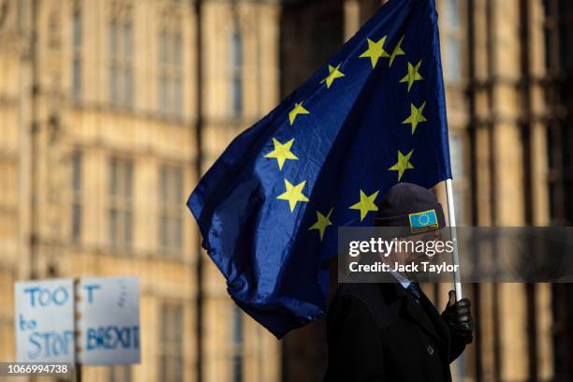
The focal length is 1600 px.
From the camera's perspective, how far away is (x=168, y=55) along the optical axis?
96.2ft

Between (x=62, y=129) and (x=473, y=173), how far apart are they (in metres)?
6.92

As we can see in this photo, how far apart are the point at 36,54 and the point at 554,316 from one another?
9.59 metres

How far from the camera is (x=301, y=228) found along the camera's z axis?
27.0ft

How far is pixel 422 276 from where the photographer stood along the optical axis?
6.10 meters

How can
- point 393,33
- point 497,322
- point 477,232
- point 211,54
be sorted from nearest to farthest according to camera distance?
point 477,232, point 393,33, point 497,322, point 211,54

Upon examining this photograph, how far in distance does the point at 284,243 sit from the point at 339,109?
3.16 ft

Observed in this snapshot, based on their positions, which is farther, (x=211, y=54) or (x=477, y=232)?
(x=211, y=54)

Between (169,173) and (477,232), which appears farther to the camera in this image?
(169,173)

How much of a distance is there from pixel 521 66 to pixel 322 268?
18.2m

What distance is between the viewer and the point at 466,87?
25.8m

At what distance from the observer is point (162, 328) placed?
28.3m

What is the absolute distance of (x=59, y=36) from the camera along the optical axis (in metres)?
27.1

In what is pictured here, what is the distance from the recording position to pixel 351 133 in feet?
28.4

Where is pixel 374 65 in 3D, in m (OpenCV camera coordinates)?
(0.49, -0.69, 8.81)

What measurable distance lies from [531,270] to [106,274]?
829 inches

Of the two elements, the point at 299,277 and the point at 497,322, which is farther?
the point at 497,322

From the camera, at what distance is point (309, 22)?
29.2m

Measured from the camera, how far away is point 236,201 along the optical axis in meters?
8.24

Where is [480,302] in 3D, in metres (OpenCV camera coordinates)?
(3.05, 1.76, 25.12)

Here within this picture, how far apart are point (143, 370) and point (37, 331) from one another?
14.3 m

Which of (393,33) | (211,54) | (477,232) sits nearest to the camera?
(477,232)

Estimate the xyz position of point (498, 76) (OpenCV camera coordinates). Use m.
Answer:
(3.37, -1.82, 25.41)
